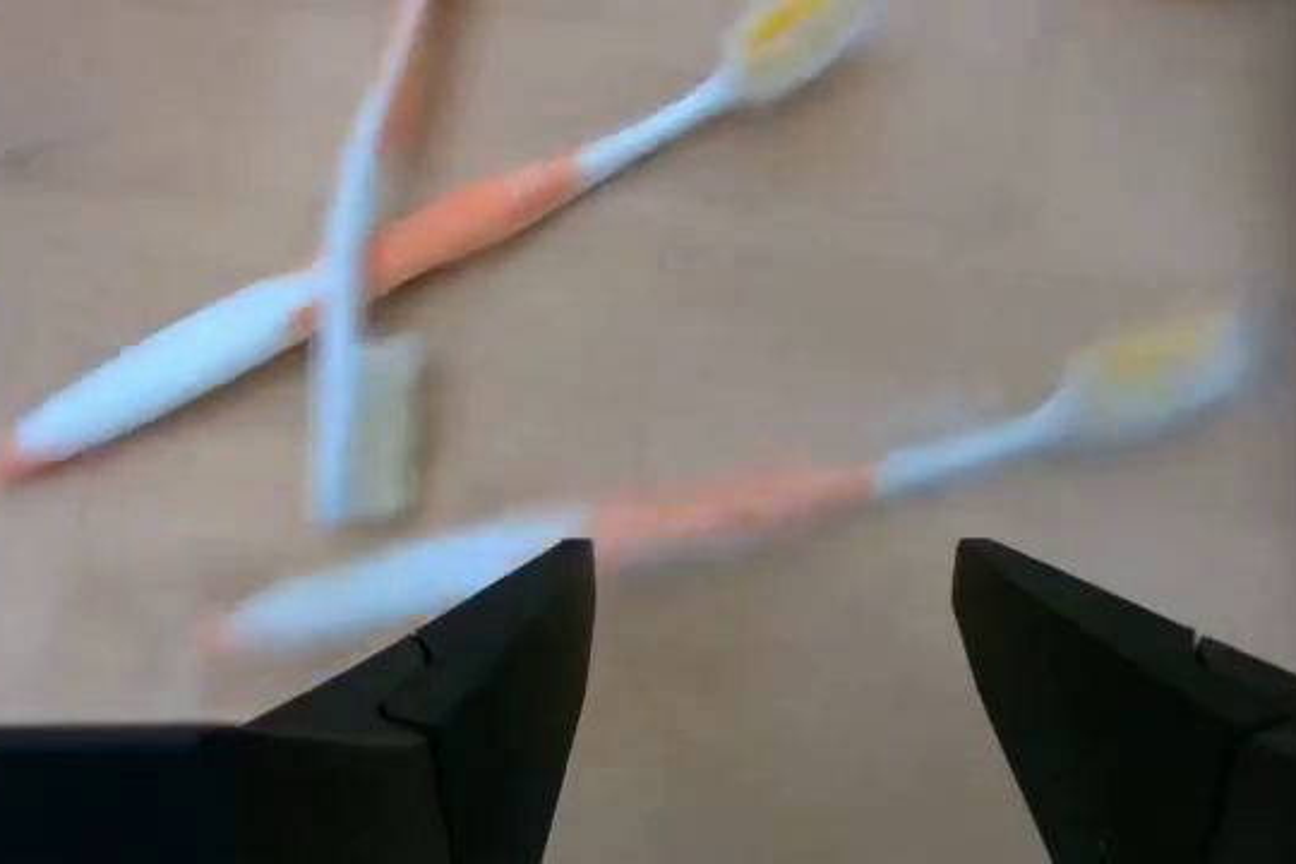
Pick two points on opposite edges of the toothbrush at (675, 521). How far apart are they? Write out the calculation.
Real size ≈ 18.7 cm
Endpoints: (226, 652), (1249, 354)
Size in the image = √((1249 - 226)² + (652 - 354)²) = 1066 px
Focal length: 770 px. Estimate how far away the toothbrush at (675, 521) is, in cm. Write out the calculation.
Depth = focal length × real size / size in the image = 770 × 18.7 / 1066 = 13.5 cm
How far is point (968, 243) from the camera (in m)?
0.145
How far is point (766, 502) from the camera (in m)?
0.134
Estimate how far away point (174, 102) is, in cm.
15.7
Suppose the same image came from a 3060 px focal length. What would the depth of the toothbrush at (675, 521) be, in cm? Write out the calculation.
Depth = focal length × real size / size in the image = 3060 × 18.7 / 1066 = 53.7 cm
